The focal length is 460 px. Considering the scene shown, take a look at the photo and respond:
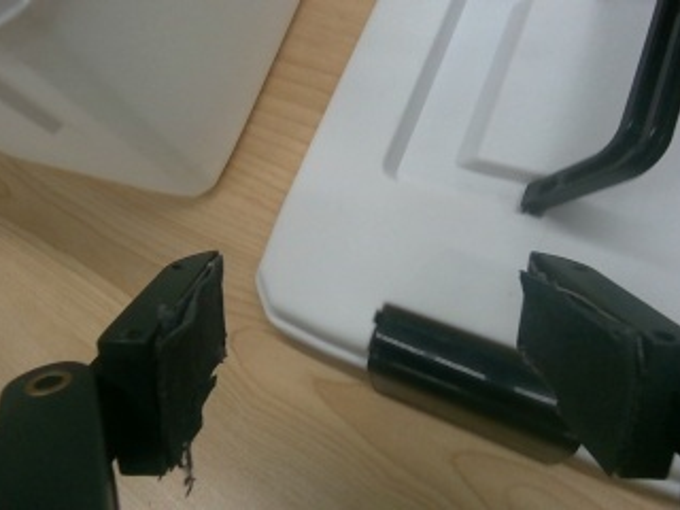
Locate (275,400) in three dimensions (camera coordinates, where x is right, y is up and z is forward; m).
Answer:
(-0.026, -0.058, 0.182)

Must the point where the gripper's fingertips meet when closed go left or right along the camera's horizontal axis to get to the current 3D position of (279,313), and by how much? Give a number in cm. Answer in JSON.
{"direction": "left", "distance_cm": 2.9}

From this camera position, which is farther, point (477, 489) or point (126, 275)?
point (126, 275)

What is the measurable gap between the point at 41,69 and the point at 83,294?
0.400 ft

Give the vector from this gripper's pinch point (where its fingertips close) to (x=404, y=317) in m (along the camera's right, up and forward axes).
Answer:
(0.014, -0.014, 0.039)

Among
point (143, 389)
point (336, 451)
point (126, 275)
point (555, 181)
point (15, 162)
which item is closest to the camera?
point (143, 389)

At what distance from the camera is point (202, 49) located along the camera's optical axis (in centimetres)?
18.4

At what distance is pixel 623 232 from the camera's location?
5.74 inches

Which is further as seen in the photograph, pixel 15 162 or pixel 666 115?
pixel 15 162

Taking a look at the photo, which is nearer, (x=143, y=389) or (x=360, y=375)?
(x=143, y=389)

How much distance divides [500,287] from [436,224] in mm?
30

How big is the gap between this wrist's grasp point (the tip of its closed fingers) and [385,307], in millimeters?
45

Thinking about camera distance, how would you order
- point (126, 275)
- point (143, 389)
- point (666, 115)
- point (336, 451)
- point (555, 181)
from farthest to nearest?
point (126, 275), point (336, 451), point (555, 181), point (666, 115), point (143, 389)

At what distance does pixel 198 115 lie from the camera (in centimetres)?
19.0

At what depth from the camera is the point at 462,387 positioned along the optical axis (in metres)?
0.14

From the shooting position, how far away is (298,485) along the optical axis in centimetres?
17.0

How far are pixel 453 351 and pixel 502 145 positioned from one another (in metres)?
0.08

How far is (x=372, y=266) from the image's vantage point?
0.530ft

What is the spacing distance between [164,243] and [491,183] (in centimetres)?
15.0

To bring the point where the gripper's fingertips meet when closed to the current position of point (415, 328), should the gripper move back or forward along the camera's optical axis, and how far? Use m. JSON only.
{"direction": "forward", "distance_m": 0.037}

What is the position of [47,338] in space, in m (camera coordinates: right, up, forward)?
(-0.141, -0.040, 0.219)

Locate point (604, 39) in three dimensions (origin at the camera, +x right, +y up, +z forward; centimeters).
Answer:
(9.8, 8.0, 17.2)

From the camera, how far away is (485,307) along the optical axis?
14.8 cm

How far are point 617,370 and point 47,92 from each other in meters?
0.17

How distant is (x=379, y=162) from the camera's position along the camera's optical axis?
17.4cm

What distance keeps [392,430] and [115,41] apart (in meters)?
0.16

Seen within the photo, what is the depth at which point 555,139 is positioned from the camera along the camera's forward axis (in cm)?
16.1
